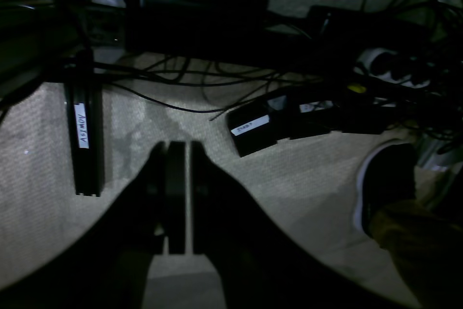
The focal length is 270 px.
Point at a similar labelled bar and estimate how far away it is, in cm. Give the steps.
Location: (83, 136)
Endpoints: (69, 125), (102, 122)
Apparent size = sqrt((102 - 69)**2 + (125 - 122)**2) = 33 px
Real size ~ 6.4 cm
Depth = focal length * real size / apparent size = 270 * 6.4 / 33 = 52.4 cm
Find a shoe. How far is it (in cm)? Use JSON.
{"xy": [384, 179], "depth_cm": 60.3}
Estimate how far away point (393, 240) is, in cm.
57.2
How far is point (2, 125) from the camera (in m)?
0.522
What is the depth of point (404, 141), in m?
0.590
